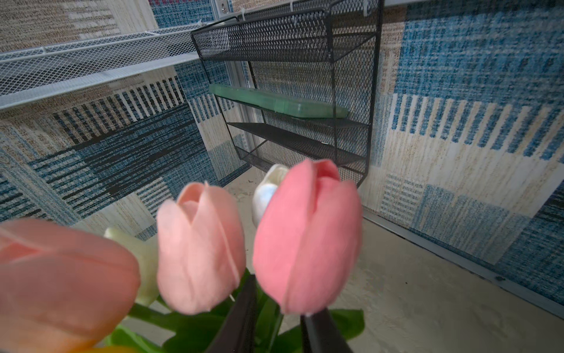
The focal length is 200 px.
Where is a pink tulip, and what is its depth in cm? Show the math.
Pixel: (202, 259)
Endpoints: (159, 248), (244, 248)
Span in pixels = 244 - 159 = 85 px
Physical span ~ 3.1 cm
Distance = focal length * physical span / span in pixels = 200 * 3.1 / 85 = 7.3 cm
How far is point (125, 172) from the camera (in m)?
0.483
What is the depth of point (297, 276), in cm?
6.1
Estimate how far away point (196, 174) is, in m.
0.615
